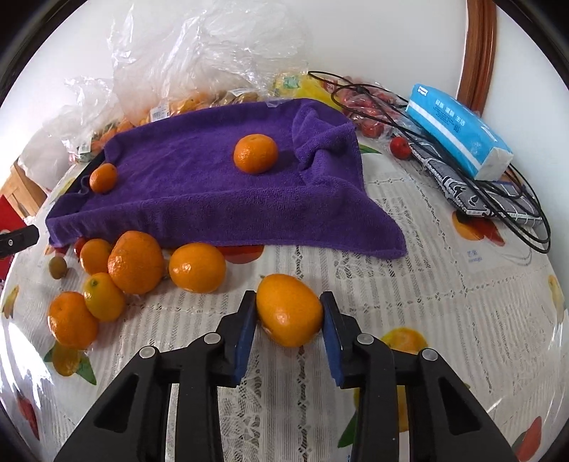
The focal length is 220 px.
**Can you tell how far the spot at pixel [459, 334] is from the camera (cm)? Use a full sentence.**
The z-distance from the camera to the spot at pixel [459, 334] is 10.2 cm.

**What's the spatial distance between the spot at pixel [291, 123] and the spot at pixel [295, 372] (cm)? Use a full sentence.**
Between the spot at pixel [291, 123] and the spot at pixel [295, 372], the distance is 27.0 cm.

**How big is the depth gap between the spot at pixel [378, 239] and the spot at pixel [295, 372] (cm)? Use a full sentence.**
The spot at pixel [378, 239] is more remote from the camera than the spot at pixel [295, 372] by 3.9 cm.

